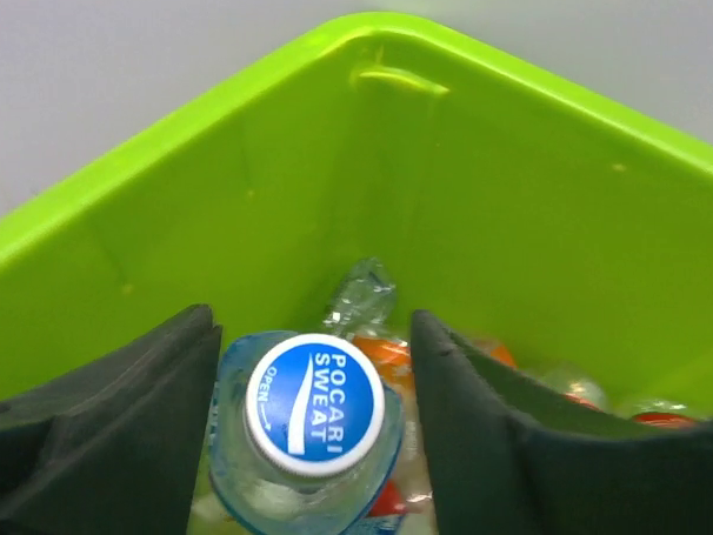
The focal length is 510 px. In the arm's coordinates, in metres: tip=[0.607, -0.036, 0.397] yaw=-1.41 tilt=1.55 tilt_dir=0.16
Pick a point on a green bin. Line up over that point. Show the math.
Green bin: pixel (592, 240)
Going straight down, the gripper lands at: (310, 319)
Offset right in the image ≈ 0.136 m
Offset up in the image ≈ 0.083 m
Image right, in the arm's axes = (cos(yaw), sin(yaw)) = (cos(-1.41), sin(-1.41)) = (0.160, -0.987)
Image up, in the arm's axes = (-sin(yaw), cos(yaw)) = (0.987, 0.160)
Move = offset right * image right + offset up * image up = 0.136 * (0.160, -0.987) + 0.083 * (0.987, 0.160) = (0.104, -0.121) m
Goal = tip + move = (0.607, -0.036) + (0.104, -0.121) = (0.711, -0.157) m
Distance to move = sqrt(0.104^2 + (-0.121)^2) = 0.160 m
Lined up before moving (within 0.02 m)? 0.160 >= 0.02, so no
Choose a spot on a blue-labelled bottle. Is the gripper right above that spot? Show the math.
Blue-labelled bottle: pixel (307, 412)
Going straight down, the gripper lands at: (310, 319)
Offset right in the image ≈ 0.000 m
Offset up in the image ≈ -0.028 m
Image right, in the arm's axes = (cos(yaw), sin(yaw)) = (cos(-1.41), sin(-1.41)) = (0.160, -0.987)
Image up, in the arm's axes = (-sin(yaw), cos(yaw)) = (0.987, 0.160)
Move = offset right * image right + offset up * image up = 0.000 * (0.160, -0.987) + (-0.028) * (0.987, 0.160) = (-0.028, -0.004) m
Goal = tip + move = (0.607, -0.036) + (-0.028, -0.004) = (0.579, -0.040) m
Distance to move = sqrt((-0.028)^2 + (-0.004)^2) = 0.028 m
Lined up (within 0.02 m)? 0.028 >= 0.02, so no
